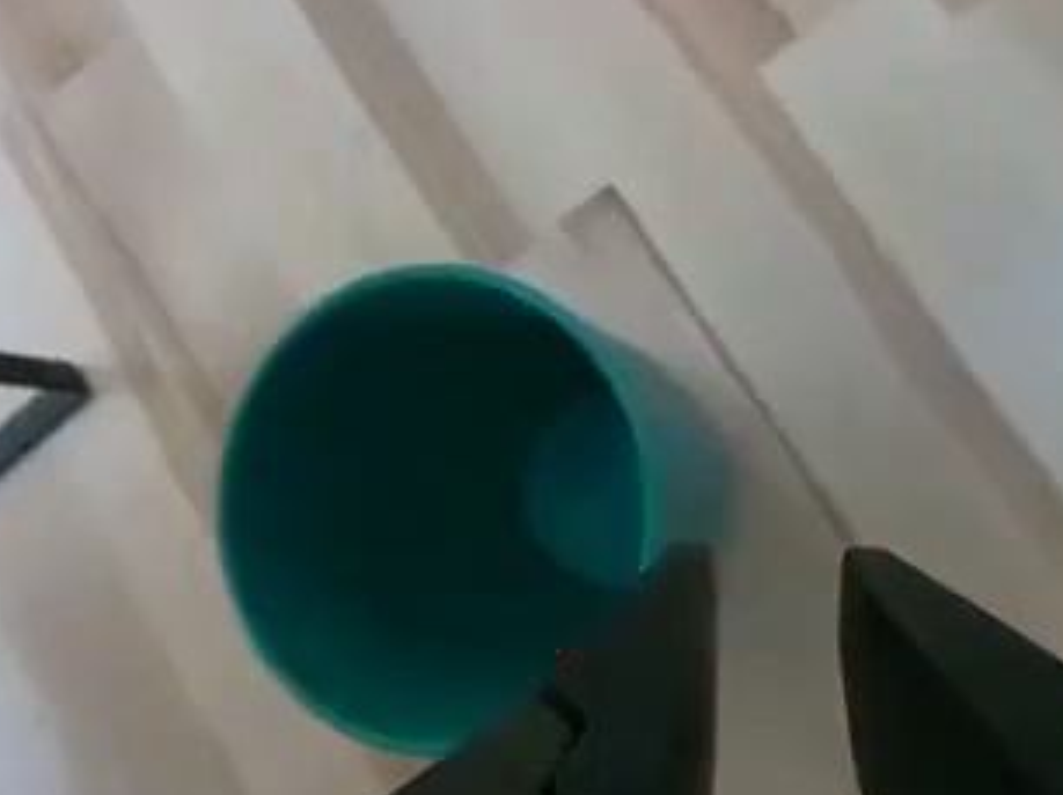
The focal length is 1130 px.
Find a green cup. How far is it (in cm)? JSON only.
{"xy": [470, 470], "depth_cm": 26.3}
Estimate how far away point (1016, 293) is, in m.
0.257
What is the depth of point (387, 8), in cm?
30.4
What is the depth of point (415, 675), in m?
0.199
